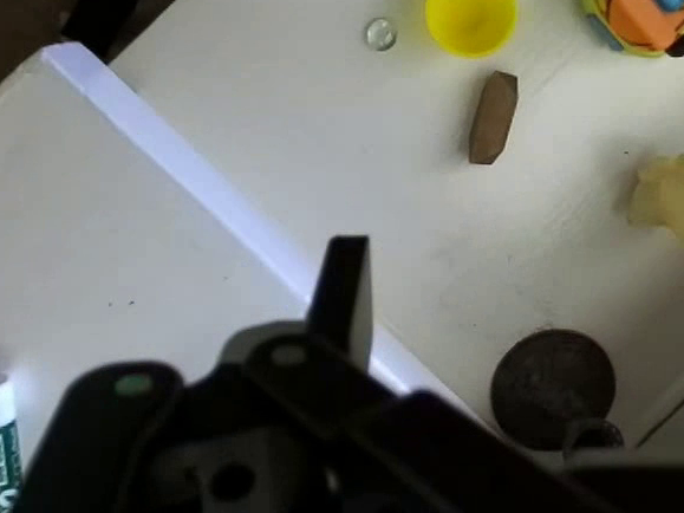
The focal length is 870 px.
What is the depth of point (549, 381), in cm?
61.8
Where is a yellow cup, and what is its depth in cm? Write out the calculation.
Location: (468, 6)
Opposite edges: (425, 10), (516, 10)
Apparent span = 516 - 425 = 91 px
True span ≈ 6.2 cm
Depth = focal length · true span / apparent span = 870 · 6.2 / 91 = 59.3 cm
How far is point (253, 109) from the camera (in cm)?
57.4
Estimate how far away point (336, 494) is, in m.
0.097
